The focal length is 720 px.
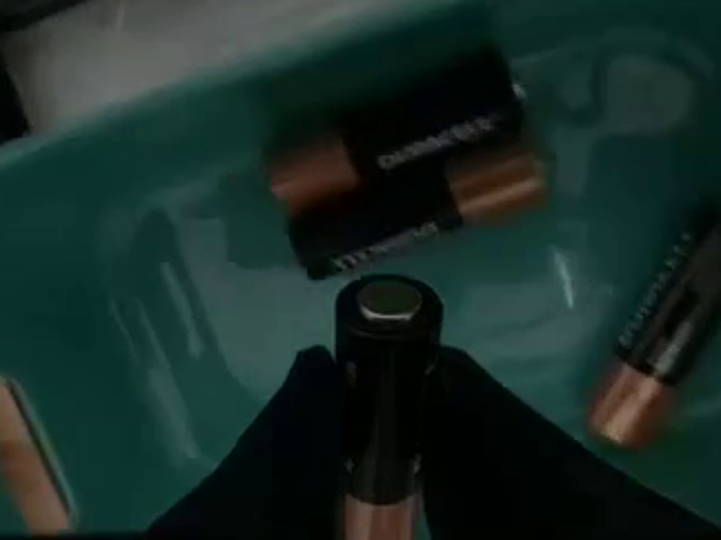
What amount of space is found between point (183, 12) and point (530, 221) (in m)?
0.08

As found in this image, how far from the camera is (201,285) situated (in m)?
0.16

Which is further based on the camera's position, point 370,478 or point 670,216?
point 670,216

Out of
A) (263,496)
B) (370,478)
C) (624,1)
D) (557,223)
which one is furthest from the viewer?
(557,223)

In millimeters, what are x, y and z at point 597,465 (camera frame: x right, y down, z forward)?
(23, 19, 71)

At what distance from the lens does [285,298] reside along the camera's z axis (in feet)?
0.52

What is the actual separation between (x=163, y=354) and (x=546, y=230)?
0.288ft

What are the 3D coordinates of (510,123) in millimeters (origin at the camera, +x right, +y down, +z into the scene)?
(27, -26, 131)

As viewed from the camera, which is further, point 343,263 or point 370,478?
point 343,263

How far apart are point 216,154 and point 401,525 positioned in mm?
81

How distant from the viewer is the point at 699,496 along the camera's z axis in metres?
0.14

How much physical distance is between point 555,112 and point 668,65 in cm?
2.1

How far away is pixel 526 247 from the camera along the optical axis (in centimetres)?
15.0

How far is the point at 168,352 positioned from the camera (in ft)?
0.53

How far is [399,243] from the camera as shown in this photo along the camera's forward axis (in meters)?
0.14

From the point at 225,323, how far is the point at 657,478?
9.6cm

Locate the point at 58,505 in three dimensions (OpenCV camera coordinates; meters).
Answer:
(-0.058, 0.045, 0.134)

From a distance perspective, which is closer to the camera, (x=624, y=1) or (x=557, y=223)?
(x=624, y=1)

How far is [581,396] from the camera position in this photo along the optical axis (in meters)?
0.16

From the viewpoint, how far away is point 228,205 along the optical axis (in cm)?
15.2

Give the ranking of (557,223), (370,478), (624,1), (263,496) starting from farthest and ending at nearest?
(557,223), (624,1), (370,478), (263,496)

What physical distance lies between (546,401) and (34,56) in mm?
134

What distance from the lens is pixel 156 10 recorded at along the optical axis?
5.74 inches
